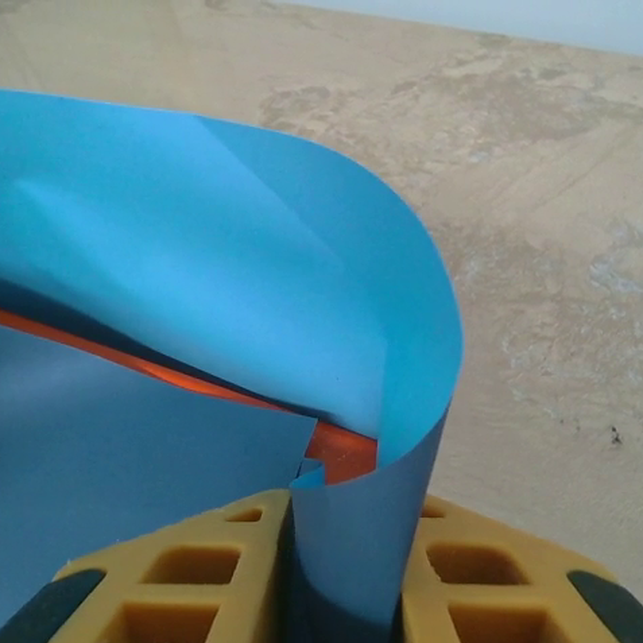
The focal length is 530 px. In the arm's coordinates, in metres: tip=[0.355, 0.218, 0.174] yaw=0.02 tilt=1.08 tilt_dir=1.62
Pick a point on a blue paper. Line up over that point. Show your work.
Blue paper: at (201, 243)
Spot straight below the gripper: (365, 615)
Offset right in the image: about -0.025 m
Offset up in the image: about 0.046 m
Image right, in the arm's axes = (cos(yaw), sin(yaw)) = (cos(0.02), sin(0.02)) = (1.000, 0.020)
Image up, in the arm's axes = (-sin(yaw), cos(yaw)) = (-0.020, 1.000)
Move = offset right * image right + offset up * image up = -0.025 * (1.000, 0.020) + 0.046 * (-0.020, 1.000) = (-0.026, 0.045) m
Goal = tip + move = (0.355, 0.218) + (-0.026, 0.045) = (0.329, 0.263) m
Distance to move = sqrt((-0.026)^2 + 0.045^2) = 0.052 m
Lined up before the move (within 0.02 m)? 0.052 >= 0.02, so no
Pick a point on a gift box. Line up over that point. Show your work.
Gift box: at (352, 454)
Spot straight below the gripper: (365, 615)
Offset right in the image: about 0.002 m
Offset up in the image: about 0.017 m
Image right, in the arm's axes = (cos(yaw), sin(yaw)) = (cos(0.02), sin(0.02)) = (1.000, 0.020)
Image up, in the arm's axes = (-sin(yaw), cos(yaw)) = (-0.020, 1.000)
Move = offset right * image right + offset up * image up = 0.002 * (1.000, 0.020) + 0.017 * (-0.020, 1.000) = (0.002, 0.017) m
Goal = tip + move = (0.355, 0.218) + (0.002, 0.017) = (0.357, 0.235) m
Distance to move = sqrt(0.002^2 + 0.017^2) = 0.017 m
Lined up before the move (within 0.02 m)? 0.017 < 0.02, so yes
